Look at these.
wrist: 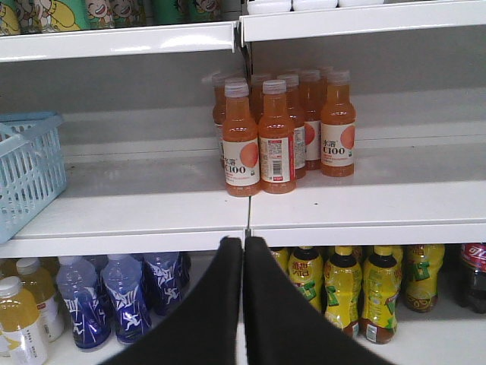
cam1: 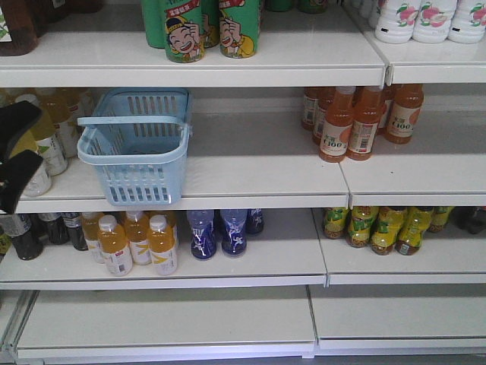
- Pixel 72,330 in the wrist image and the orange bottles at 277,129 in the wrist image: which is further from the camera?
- pixel 72,330 in the wrist image
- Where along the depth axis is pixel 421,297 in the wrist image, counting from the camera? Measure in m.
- 0.756 m
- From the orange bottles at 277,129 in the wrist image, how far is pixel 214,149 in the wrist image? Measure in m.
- 0.282 m
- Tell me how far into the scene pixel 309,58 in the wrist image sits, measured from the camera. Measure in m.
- 0.812 m
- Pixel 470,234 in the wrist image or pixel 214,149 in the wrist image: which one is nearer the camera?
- pixel 470,234 in the wrist image
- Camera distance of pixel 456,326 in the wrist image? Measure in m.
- 0.734 m
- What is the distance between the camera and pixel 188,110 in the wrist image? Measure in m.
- 0.860 m
